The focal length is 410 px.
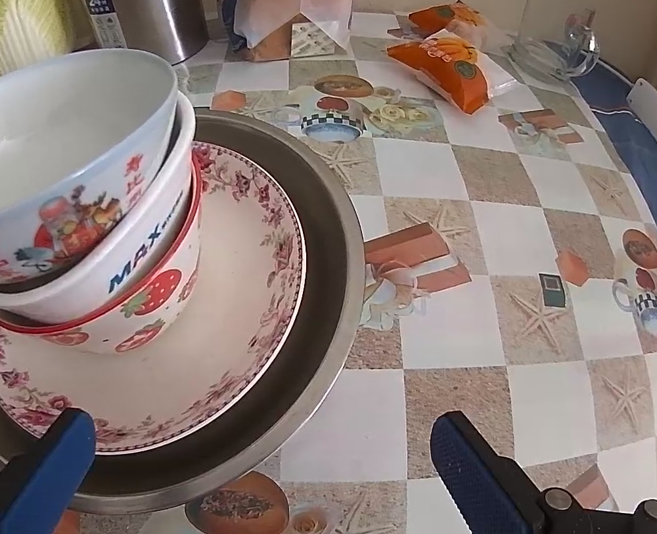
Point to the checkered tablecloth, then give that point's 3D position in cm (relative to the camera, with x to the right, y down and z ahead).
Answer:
(481,356), at (9.2, 5.1, 22.3)

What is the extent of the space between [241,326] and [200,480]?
78 mm

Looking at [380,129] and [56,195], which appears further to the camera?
[380,129]

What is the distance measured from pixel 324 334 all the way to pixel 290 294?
0.081 ft

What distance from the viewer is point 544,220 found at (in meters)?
0.281

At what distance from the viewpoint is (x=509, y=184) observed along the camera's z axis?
29.6 centimetres

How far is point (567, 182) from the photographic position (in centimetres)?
30.6

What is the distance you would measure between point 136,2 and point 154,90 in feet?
0.910

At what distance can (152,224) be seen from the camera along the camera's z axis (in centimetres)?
11.6

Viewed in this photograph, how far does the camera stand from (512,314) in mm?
239

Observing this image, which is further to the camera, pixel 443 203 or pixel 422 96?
pixel 422 96

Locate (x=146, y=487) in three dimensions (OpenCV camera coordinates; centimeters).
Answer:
(-6.4, 8.0, 12.0)

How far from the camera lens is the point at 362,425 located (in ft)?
0.653

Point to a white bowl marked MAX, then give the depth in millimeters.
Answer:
(135, 263), 118 millimeters

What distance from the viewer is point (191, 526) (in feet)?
0.535

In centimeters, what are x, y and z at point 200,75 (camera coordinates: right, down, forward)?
(-11.8, -19.0, 34.8)

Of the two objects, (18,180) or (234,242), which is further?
(234,242)

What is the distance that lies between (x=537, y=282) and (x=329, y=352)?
178 mm

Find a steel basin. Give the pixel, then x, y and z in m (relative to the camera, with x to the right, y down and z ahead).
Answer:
(319,251), at (-0.004, -0.007, 0.182)

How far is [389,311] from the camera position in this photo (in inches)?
9.22

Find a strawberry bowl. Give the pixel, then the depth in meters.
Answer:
(154,316), 0.146 meters

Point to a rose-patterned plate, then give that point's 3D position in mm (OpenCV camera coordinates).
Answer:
(225,349), at (-46, 38, 177)
